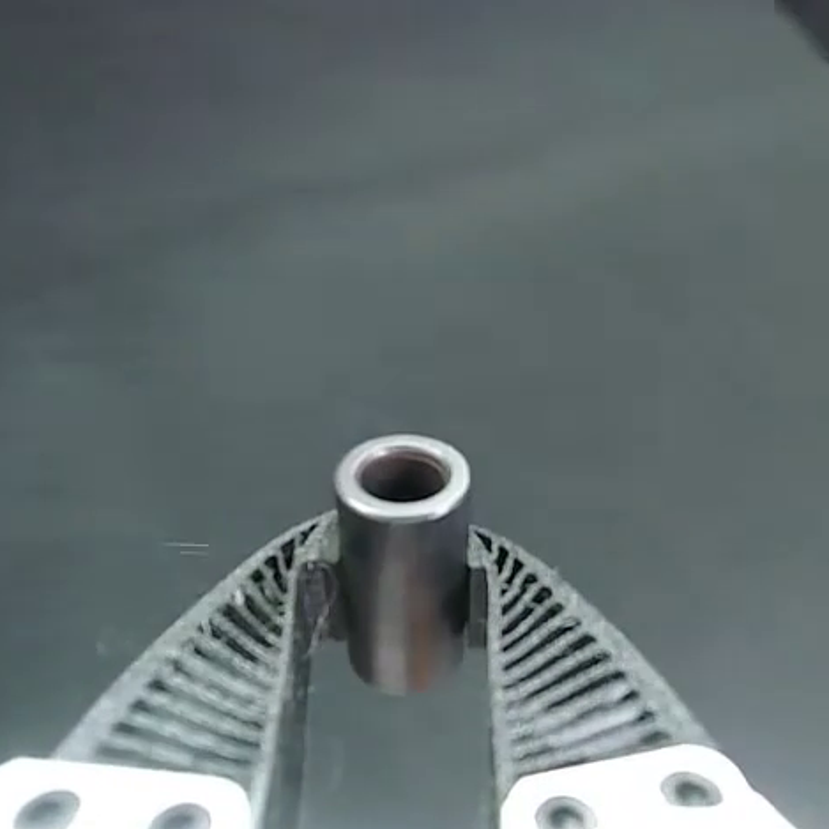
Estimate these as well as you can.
**Question:** Depth reading at the grey sleeve (mm)? Roughly is fine.
**Answer:** 113 millimetres.

**Question:** For a 30 millimetres opening, is the grey sleeve narrow enough? Write 1 for yes and 0 for no.
**Answer:** 1

**Question:** Please, the length of the grey sleeve (mm)? Roughly is fine.
**Answer:** 42 millimetres.

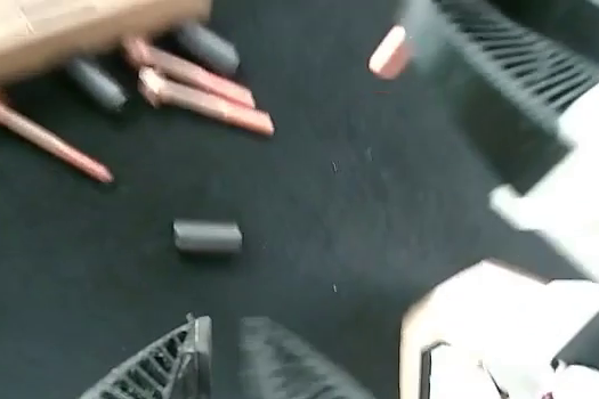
**Question:** Depth reading at the lone sleeve (mm)? Roughly is fine.
**Answer:** 292 millimetres.

**Question:** Please, the length of the lone sleeve (mm)? Roughly is fine.
**Answer:** 39 millimetres.

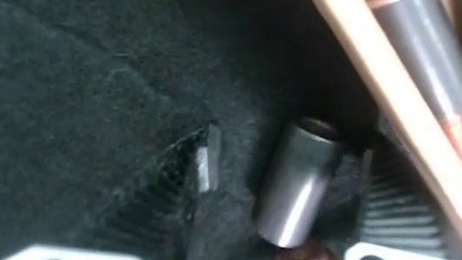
**Question:** Depth reading at the grey sleeve (mm)? Roughly is fine.
**Answer:** 110 millimetres.

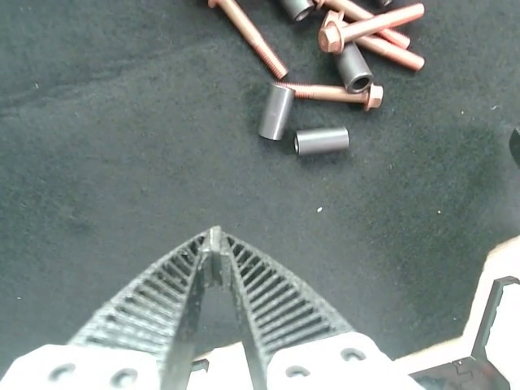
**Question:** Depth reading at the stray sleeve (mm)? Roughly is fine.
**Answer:** 243 millimetres.

